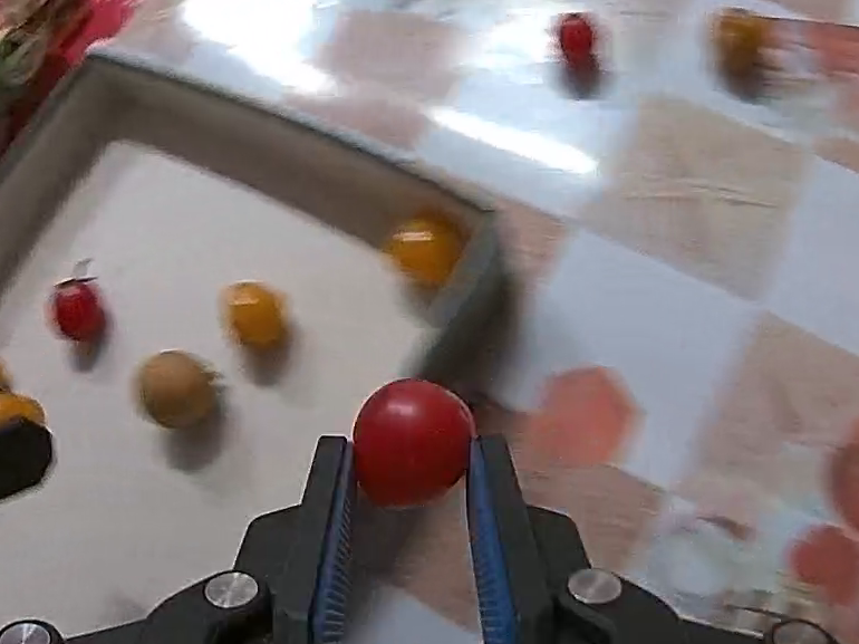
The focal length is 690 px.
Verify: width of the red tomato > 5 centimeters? Nope.
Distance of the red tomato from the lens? Maybe 11.5 centimeters.
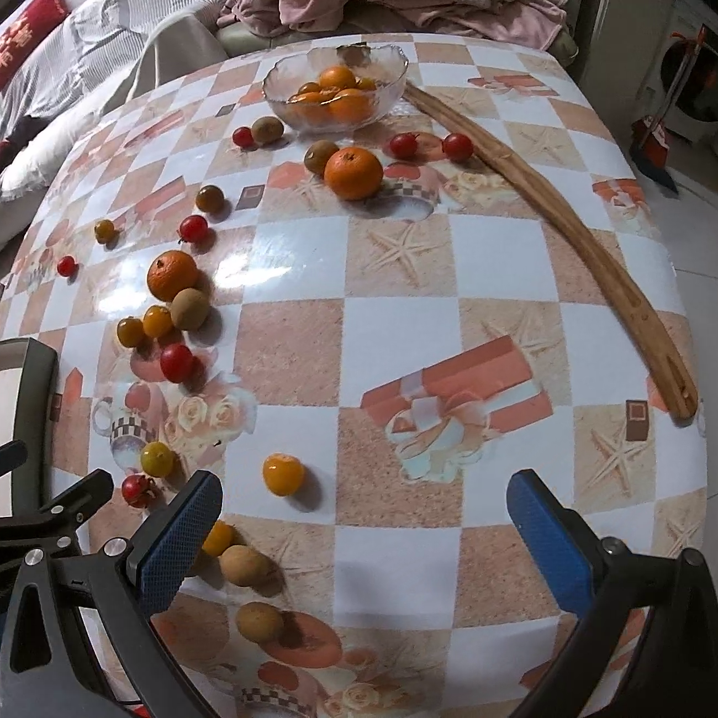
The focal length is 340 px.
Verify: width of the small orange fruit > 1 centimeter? Yep.
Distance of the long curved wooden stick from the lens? Maybe 18.0 centimeters.
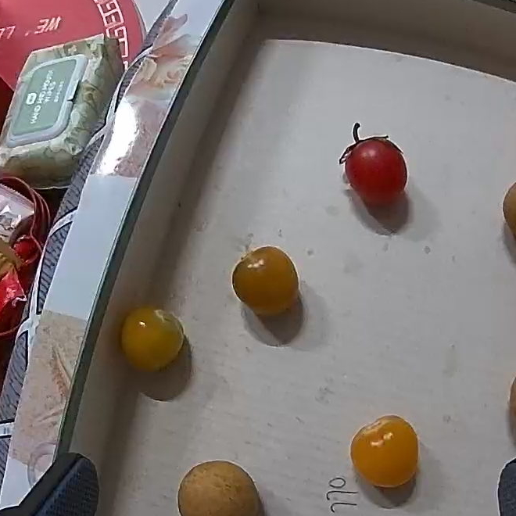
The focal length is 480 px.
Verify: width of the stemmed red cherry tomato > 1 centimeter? Yep.
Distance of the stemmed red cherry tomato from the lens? Maybe 15.9 centimeters.
